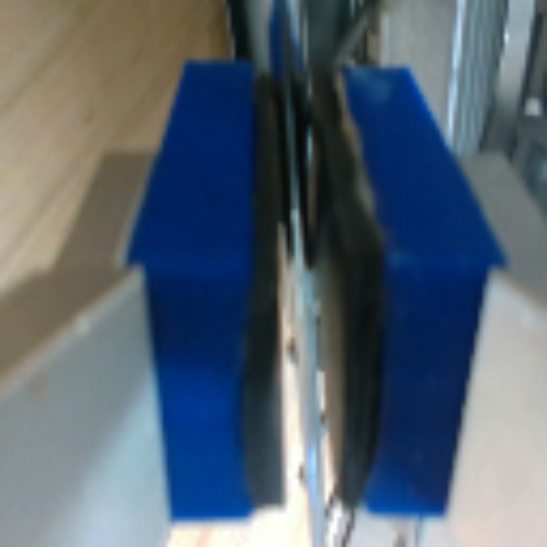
**How far back from the lens is the spot at (10, 96)?
1. 21.7 centimeters 2. 34.9 centimeters 3. 13.5 centimeters**
3.

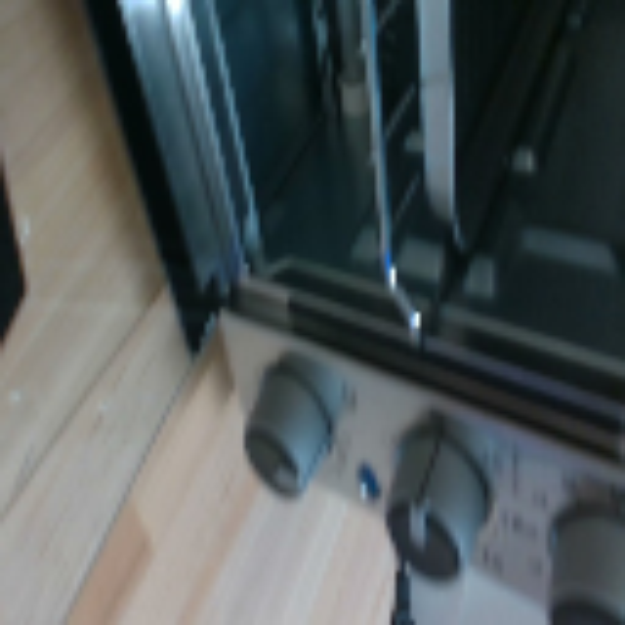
**How far back from the lens is the wooden table at (100, 515)?
1. 24.1 centimeters 2. 5.9 centimeters 3. 11.9 centimeters**
1.

